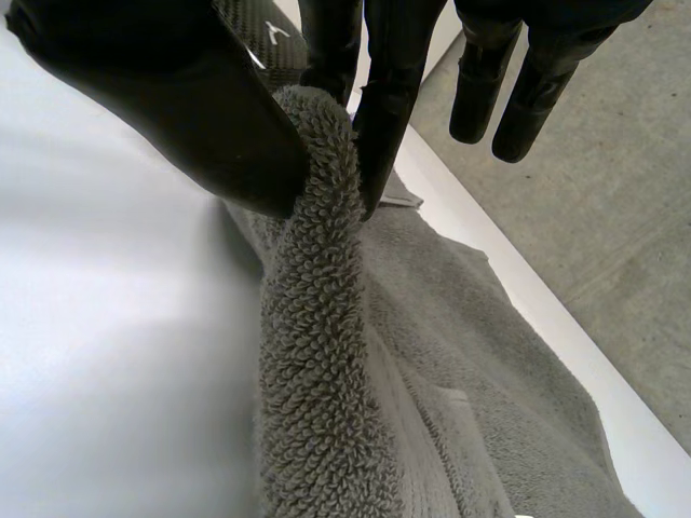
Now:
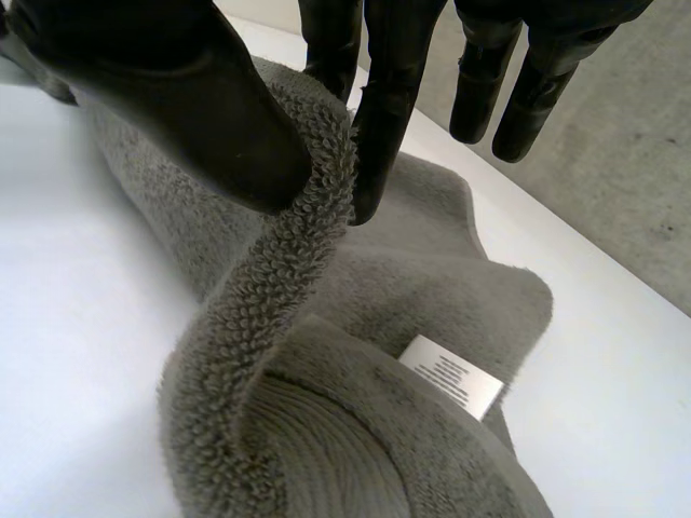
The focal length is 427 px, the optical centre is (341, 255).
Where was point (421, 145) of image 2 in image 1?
[474, 241]
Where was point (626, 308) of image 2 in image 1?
[662, 478]
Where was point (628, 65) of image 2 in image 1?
out of view
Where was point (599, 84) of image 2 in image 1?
[670, 229]
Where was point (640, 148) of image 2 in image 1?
out of view
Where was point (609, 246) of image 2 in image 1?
[649, 397]
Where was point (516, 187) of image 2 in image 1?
[561, 306]
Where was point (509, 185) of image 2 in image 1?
[554, 302]
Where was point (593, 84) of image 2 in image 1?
[663, 227]
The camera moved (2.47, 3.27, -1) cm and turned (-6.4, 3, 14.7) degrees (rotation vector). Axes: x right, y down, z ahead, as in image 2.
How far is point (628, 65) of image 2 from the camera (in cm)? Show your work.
Match in image 1: out of view, so can't triangulate
Estimated depth ≈ 58.7 cm
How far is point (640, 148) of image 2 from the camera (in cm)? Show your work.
Match in image 1: out of view, so can't triangulate
Estimated depth ≈ 59.0 cm
